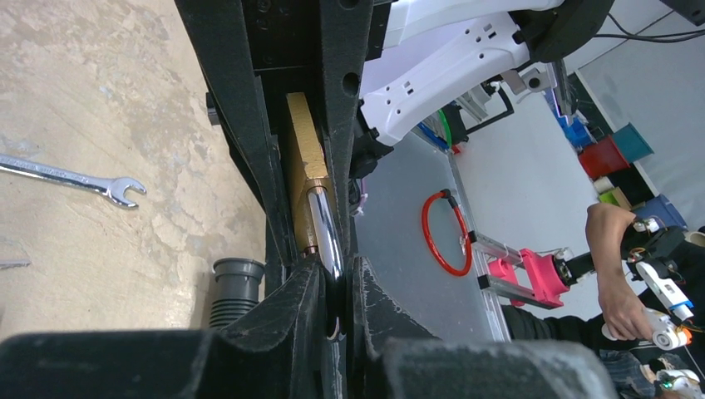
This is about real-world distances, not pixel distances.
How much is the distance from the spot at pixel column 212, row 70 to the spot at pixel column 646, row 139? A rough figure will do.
309 cm

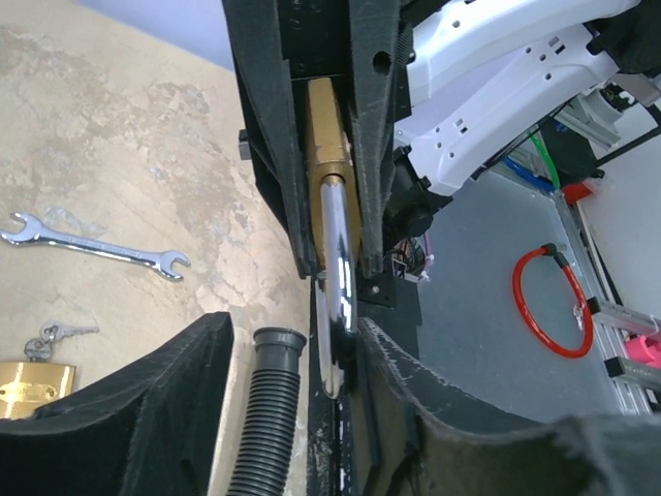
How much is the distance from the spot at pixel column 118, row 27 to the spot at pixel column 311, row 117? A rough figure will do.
58 cm

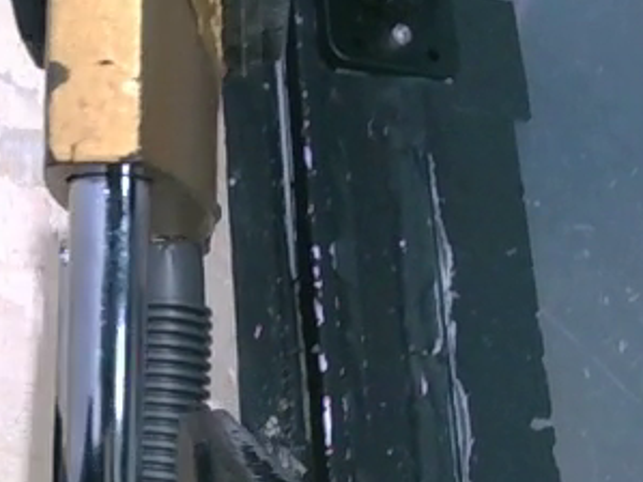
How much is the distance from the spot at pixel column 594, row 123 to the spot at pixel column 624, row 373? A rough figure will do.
13 cm

